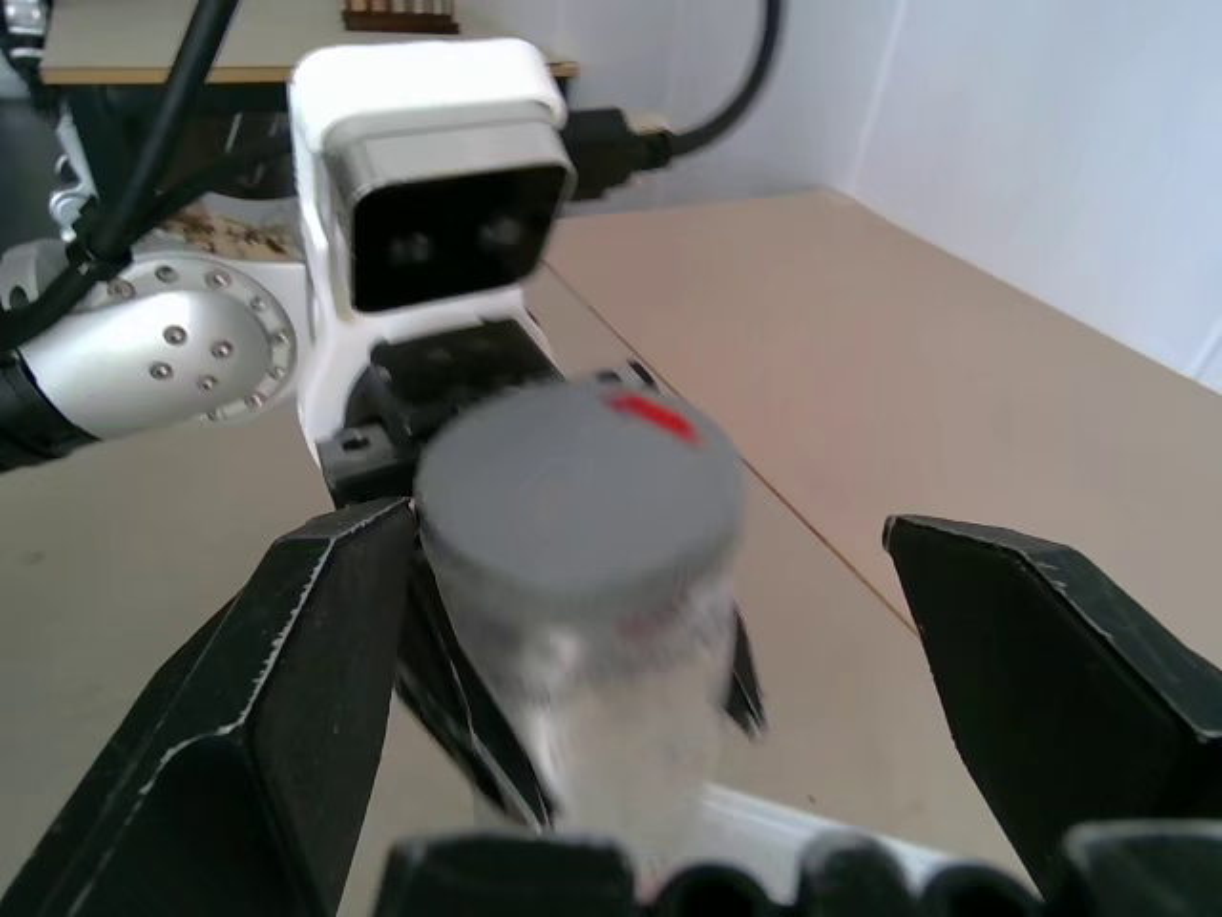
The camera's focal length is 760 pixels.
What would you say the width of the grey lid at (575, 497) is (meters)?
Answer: It measures about 0.045m.
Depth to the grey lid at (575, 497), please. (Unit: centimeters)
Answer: I'd say 10.5cm.
